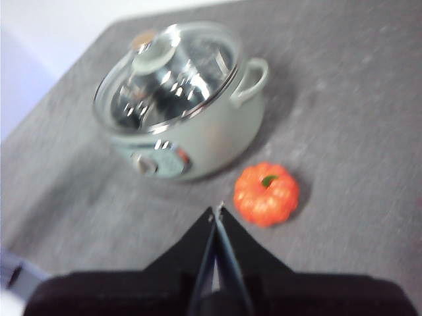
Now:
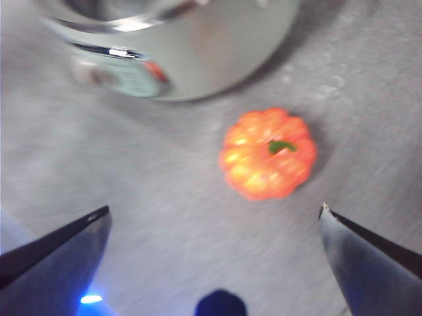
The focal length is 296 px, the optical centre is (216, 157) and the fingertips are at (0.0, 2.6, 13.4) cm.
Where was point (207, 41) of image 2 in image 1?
[210, 130]
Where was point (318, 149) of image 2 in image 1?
[301, 188]
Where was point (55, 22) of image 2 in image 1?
[119, 136]
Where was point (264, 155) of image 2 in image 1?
[261, 189]
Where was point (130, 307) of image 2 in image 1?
out of view
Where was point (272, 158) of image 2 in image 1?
[267, 190]
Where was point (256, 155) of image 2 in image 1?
[256, 190]
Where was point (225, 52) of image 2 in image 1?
[222, 136]
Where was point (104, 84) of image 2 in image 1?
[150, 170]
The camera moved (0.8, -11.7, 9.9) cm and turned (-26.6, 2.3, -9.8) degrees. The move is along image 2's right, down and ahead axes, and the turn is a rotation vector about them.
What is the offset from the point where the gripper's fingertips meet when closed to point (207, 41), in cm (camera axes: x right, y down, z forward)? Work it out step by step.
In image 1: (210, 130)
Lens distortion: small
Corrected for the turn = (210, 130) rotated by (26.6, -2.3, 9.8) degrees = (215, -28)
Shift in y = -28 - 41 = -69 px
Pixels from centre = -28 - 157 = -185 px
Depth = (focal length * move down - pixels from centre * move ahead) / shift = (296 * (-11.7) - (-185) * 9.9) / (-69) = (-3463.2 - (-1831.5)) / (-69) = -1631.7 / (-69) = 23.6 cm
Right of the camera = (x - centre x) * depth / focal length = (207 - 216) * 23.6 / 296 = -0.7 cm
Down from the camera = (y - centre y) * depth / focal length = (41 - 157) * 23.6 / 296 = -9.2 cm
From the fingertips = (right, down, depth) - fingertips = (-0.7, -9.2, 23.6) - (0.0, 2.6, 13.4) = (-0.7, -11.8, 10.2) cm
Between the fingers? no
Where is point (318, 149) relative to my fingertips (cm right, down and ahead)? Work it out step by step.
In image 1: (301, 188)
Lens distortion: small
Corrected for the turn = (301, 188) rotated by (26.6, -2.3, 9.8) degrees = (298, 61)
Shift in y = 61 - 149 = -88 px
Pixels from centre = 61 - 157 = -96 px
Depth = (focal length * move down - pixels from centre * move ahead) / shift = (296 * (-11.7) - (-96) * 9.9) / (-88) = (-3463.2 - (-950.4)) / (-88) = -2512.8 / (-88) = 28.6 cm
Right of the camera = (x - centre x) * depth / focal length = (318 - 216) * 28.6 / 296 = 9.9 cm
Down from the camera = (y - centre y) * depth / focal length = (149 - 157) * 28.6 / 296 = -0.8 cm
From the fingertips = (right, down, depth) - fingertips = (9.9, -0.8, 28.6) - (0.0, 2.6, 13.4) = (9.9, -3.4, 15.2) cm
Between the fingers? no
